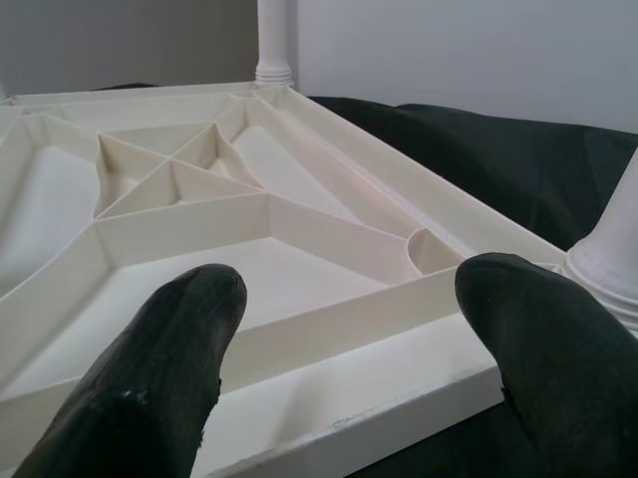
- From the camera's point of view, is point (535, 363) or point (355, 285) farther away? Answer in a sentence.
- Of point (355, 285) and point (535, 363), the more distant from the viewpoint is point (355, 285).
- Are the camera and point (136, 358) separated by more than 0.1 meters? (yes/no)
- no
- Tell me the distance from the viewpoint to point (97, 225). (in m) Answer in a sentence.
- In this image, the depth of point (97, 225) is roughly 0.21 meters.
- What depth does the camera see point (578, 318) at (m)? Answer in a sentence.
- Point (578, 318) appears at a camera distance of 0.07 meters.
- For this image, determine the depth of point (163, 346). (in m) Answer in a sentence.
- The image puts point (163, 346) at a depth of 0.06 meters.
